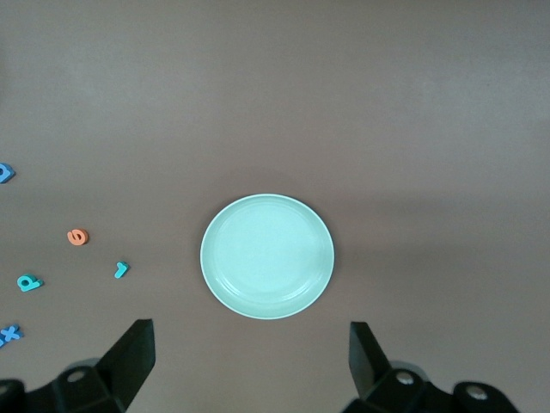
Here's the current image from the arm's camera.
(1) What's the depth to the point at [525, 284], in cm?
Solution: About 53.2 cm
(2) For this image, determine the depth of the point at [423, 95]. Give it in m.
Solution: About 0.469 m
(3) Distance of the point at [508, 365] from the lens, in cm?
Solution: About 56.2 cm
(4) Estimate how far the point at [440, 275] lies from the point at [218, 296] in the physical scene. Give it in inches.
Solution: About 13.8 in
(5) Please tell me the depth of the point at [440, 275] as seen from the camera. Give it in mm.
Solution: About 528 mm
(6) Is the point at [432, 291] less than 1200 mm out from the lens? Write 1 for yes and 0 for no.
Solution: 1
